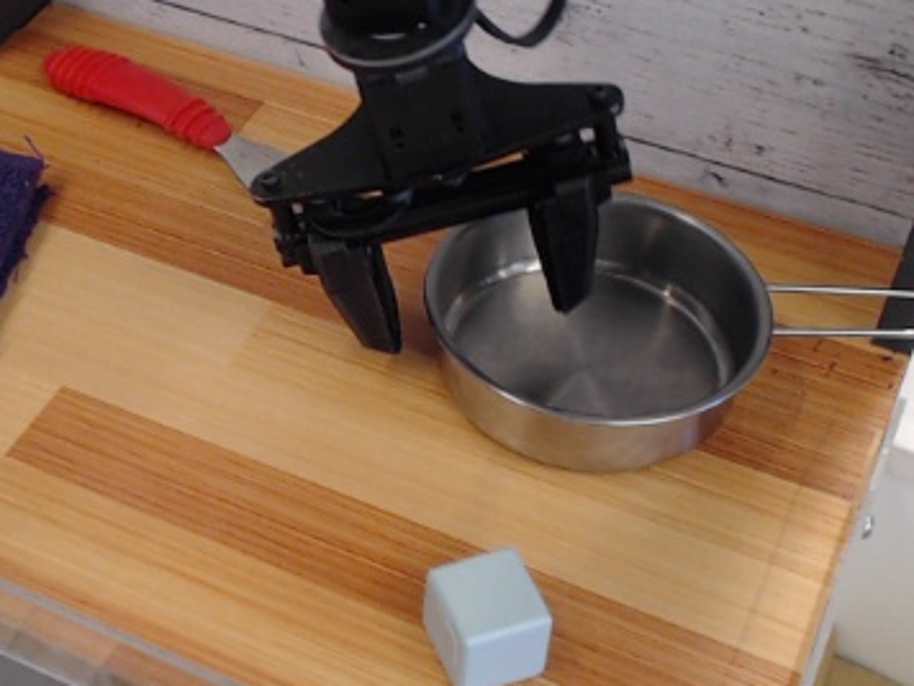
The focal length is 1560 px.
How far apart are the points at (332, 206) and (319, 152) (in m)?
0.01
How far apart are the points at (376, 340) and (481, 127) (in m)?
0.08
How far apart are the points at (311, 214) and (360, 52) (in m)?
0.06
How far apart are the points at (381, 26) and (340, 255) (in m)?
0.07
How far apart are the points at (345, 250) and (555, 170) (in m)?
0.06
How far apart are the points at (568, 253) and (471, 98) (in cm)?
6.2
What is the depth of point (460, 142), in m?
0.41
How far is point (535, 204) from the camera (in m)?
0.43
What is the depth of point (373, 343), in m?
0.46
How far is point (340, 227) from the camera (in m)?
0.43
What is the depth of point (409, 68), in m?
0.38
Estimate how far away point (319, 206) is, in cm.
43.6
